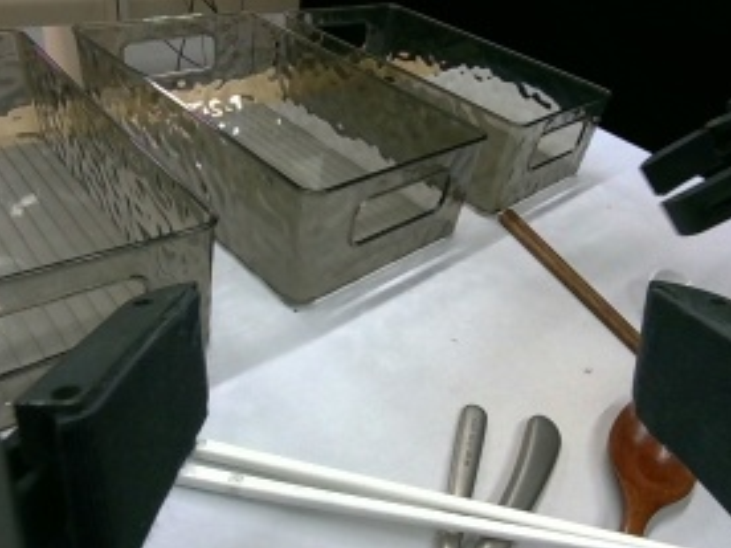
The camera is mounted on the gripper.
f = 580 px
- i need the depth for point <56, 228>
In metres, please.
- Around 0.339 m.
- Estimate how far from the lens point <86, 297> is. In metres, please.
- That's 0.300 m.
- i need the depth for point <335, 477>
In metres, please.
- The depth is 0.244 m.
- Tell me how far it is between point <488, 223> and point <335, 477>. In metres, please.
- Roughly 0.248 m.
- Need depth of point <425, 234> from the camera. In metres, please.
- Somewhere near 0.377 m.
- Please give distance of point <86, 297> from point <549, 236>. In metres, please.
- 0.316 m
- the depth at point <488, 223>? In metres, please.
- The camera is 0.430 m from point <488, 223>.
